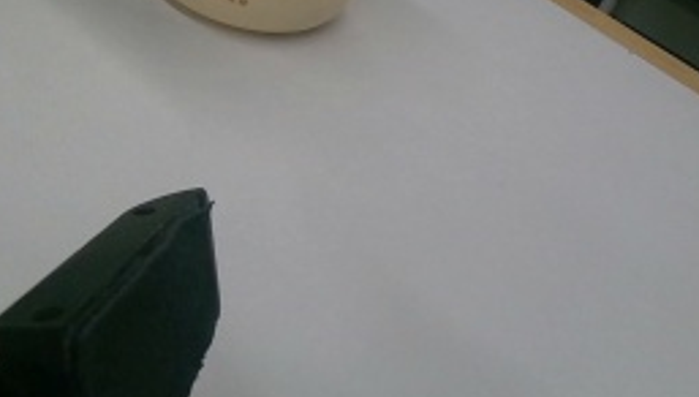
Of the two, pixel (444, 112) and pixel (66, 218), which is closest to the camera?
pixel (66, 218)
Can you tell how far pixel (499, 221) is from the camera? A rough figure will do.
0.24 m
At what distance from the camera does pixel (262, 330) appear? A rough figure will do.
0.18 m
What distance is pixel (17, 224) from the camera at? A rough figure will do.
0.18 m
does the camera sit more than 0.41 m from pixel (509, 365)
no
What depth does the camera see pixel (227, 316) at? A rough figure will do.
0.18 m
